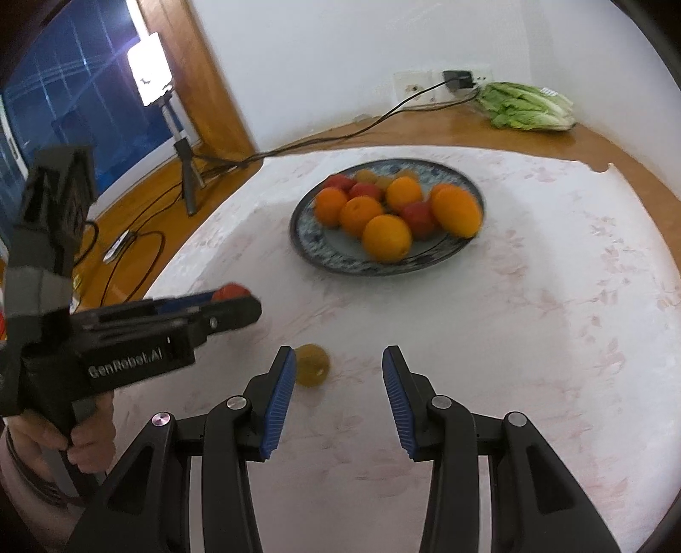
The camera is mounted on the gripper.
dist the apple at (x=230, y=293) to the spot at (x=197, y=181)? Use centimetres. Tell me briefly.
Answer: About 41.6 cm, straight-line.
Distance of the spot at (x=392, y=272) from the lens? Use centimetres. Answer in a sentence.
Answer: I'd say 17.2 cm.
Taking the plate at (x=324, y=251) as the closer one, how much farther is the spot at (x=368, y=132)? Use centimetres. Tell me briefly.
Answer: About 20.5 cm further away.
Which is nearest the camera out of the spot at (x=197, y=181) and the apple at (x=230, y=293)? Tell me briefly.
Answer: The apple at (x=230, y=293).
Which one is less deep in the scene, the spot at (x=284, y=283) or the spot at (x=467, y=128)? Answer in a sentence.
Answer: The closer one is the spot at (x=284, y=283).
